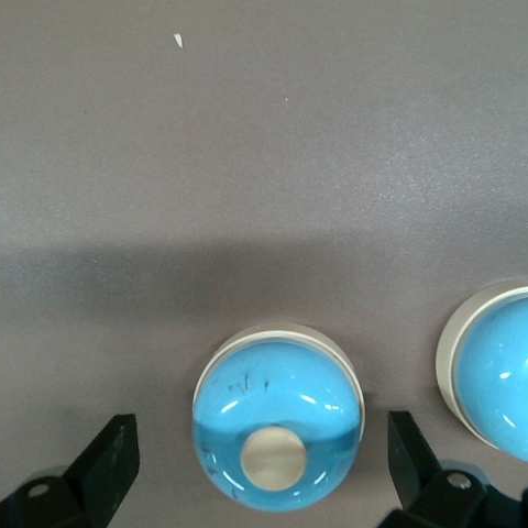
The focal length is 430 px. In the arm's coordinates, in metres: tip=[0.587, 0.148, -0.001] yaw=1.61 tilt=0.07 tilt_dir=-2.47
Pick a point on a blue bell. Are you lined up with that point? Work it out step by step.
Blue bell: pixel (278, 422)
Where the gripper would land: (262, 420)
Offset right in the image ≈ 0.009 m
Offset up in the image ≈ 0.017 m
Image right, in the arm's axes = (cos(yaw), sin(yaw)) = (cos(1.61), sin(1.61)) = (-0.039, 0.999)
Image up, in the arm's axes = (-sin(yaw), cos(yaw)) = (-0.999, -0.039)
Move = offset right · image right + offset up · image up = 0.009 · (-0.039, 0.999) + 0.017 · (-0.999, -0.039) = (-0.017, 0.008) m
Target = tip + move = (0.587, 0.148) + (-0.017, 0.008) = (0.570, 0.156) m
Length of the move = √((-0.017)² + 0.008²) = 0.019 m
Lined up (within 0.02 m)? 0.019 < 0.02, so yes
